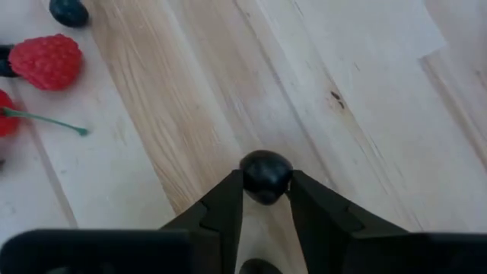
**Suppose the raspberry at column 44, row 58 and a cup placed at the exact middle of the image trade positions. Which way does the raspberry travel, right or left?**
right

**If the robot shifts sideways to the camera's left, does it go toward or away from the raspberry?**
toward

